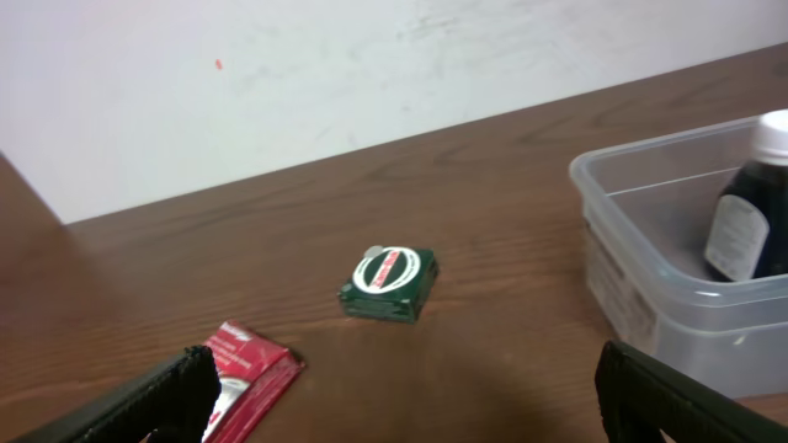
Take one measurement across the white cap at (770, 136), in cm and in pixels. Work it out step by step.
Physical size ≈ 2.9 cm
Opposite edges: (770, 112), (770, 164)
Apparent size = 164 - 112 = 52 px
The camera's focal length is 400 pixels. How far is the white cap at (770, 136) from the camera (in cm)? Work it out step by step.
Distance from the camera = focal length × physical size / apparent size = 400 × 2.9 / 52 = 22.3 cm
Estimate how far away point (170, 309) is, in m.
0.399
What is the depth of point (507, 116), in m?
0.586
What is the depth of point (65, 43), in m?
0.515
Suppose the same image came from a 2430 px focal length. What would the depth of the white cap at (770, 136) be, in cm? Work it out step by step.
Distance from the camera = focal length × physical size / apparent size = 2430 × 2.9 / 52 = 135.5 cm
